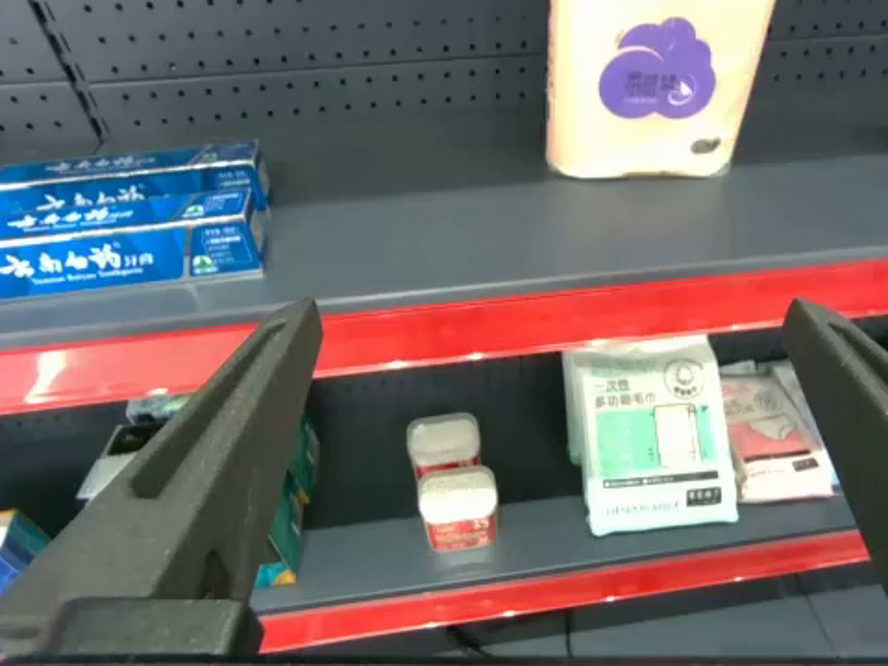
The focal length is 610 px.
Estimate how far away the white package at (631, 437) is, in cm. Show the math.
True size: about 17.8 cm
Opposite edges: (577, 443), (724, 427)
Size in pixels = sqrt((724 - 577)^2 + (443 - 427)^2) = 148 px
Depth = focal length * true size / size in pixels = 610 * 17.8 / 148 = 73.4 cm
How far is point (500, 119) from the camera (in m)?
0.604
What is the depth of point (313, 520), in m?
0.729
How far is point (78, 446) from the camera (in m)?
0.794
